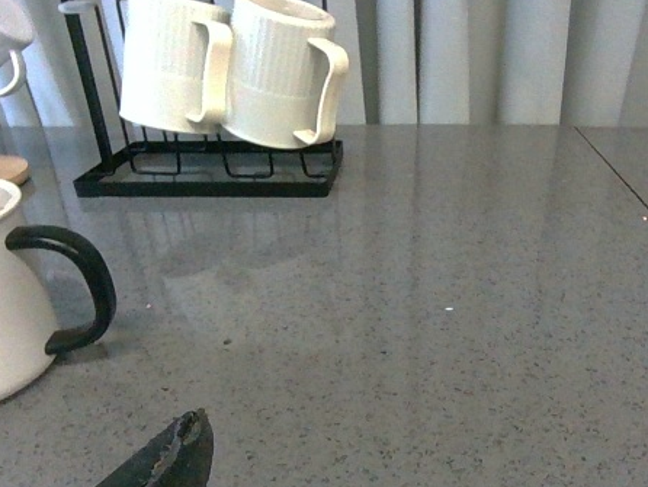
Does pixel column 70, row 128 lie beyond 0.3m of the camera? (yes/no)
yes

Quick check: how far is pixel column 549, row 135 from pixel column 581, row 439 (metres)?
0.490

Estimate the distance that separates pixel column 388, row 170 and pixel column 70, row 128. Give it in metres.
0.433

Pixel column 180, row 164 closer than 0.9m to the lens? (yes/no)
yes

